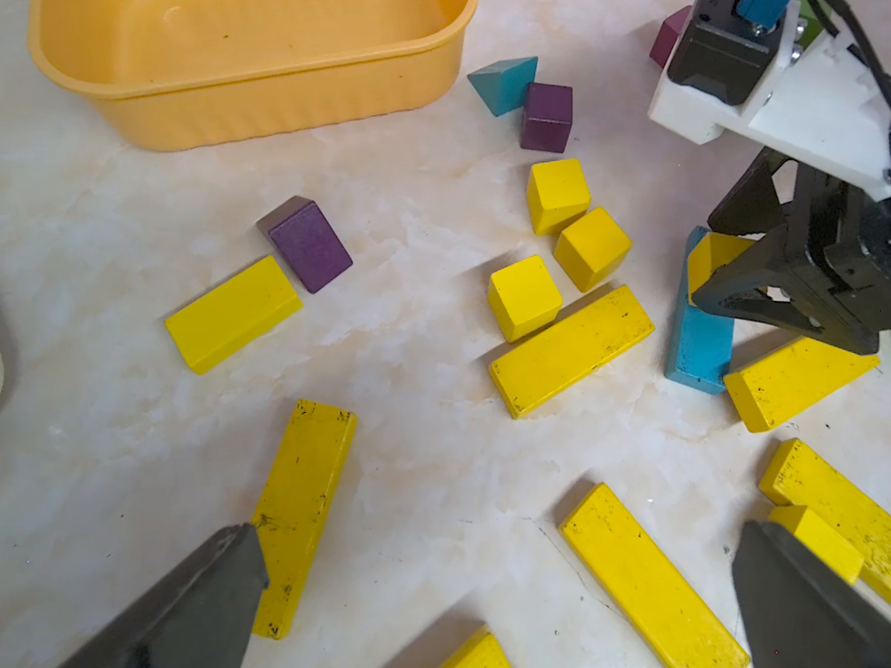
Prompt: Is the claim 'the yellow bar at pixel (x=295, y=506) is not on the left side of the photo' correct?
Response: No.

Prompt: Name the side of the yellow block at pixel (x=682, y=628) where the yellow bar isn't, right or left.
Response: Right.

